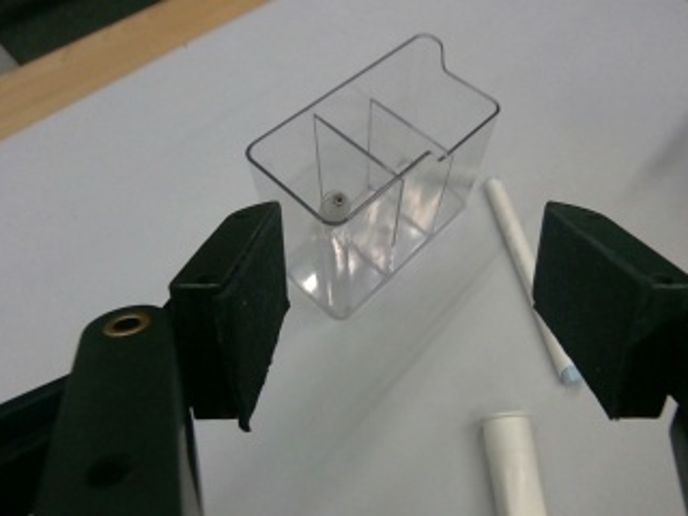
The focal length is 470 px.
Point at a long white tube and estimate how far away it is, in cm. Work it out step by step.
Location: (510, 446)
Edges: (491, 470), (535, 462)
Size in the image = sqrt((535 - 491)**2 + (470 - 462)**2) = 45 px
True size ~ 2.1 cm
Distance from the camera = focal length * true size / size in the image = 470 * 2.1 / 45 = 21.9 cm
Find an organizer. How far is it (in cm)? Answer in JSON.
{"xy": [349, 181], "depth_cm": 25.7}
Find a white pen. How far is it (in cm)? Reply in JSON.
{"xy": [510, 224], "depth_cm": 30.6}
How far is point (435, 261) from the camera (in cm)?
30.3
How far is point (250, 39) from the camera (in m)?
0.422
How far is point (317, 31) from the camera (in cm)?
43.1
